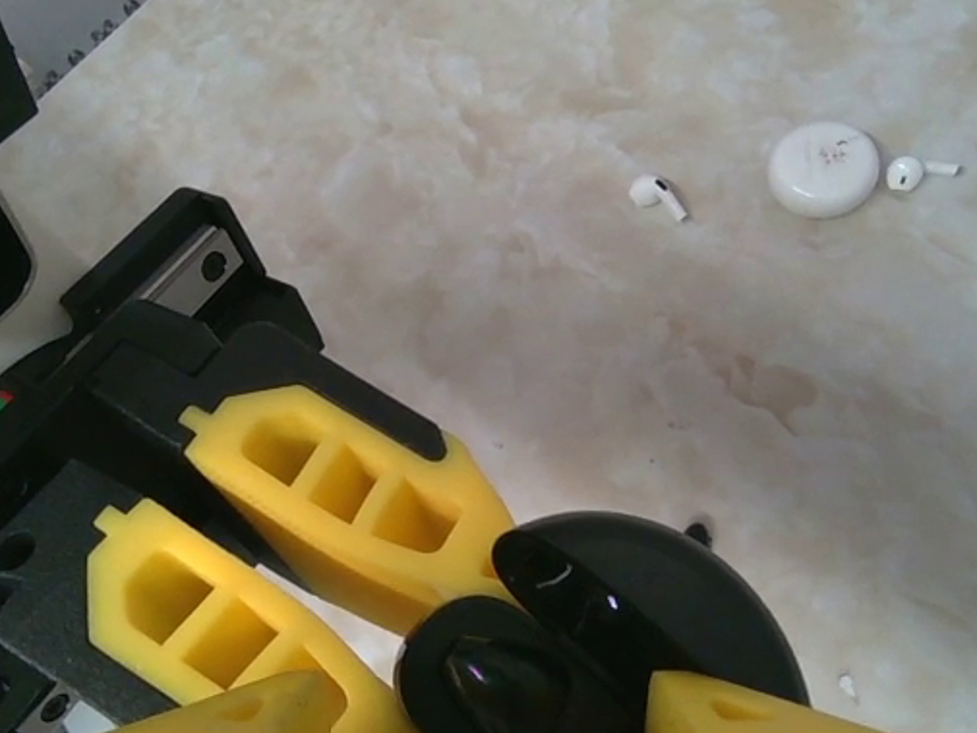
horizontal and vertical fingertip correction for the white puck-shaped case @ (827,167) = 6.4 in right; 1.0 in up.
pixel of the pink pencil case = No pink pencil case in this image.
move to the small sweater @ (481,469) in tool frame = No small sweater in view.
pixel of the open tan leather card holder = Open tan leather card holder not visible.
